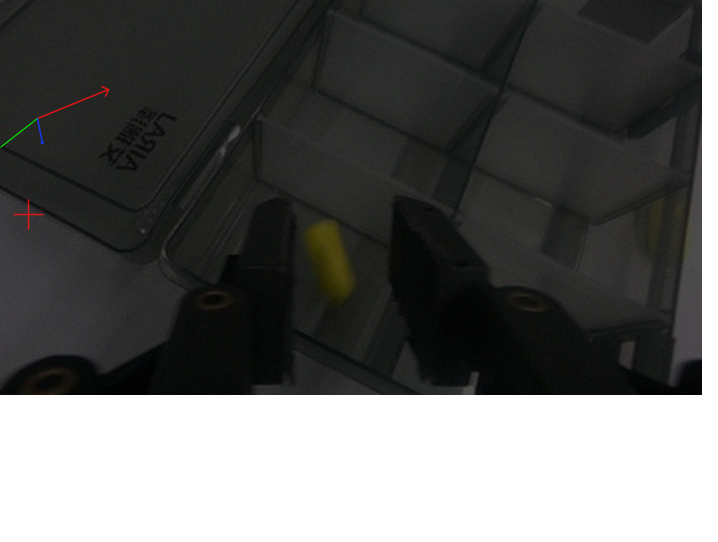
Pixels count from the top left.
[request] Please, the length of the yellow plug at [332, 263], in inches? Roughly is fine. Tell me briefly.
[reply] Around 1 inch, longest side.
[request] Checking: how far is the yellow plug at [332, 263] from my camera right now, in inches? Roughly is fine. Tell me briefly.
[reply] Maybe 6 inches.
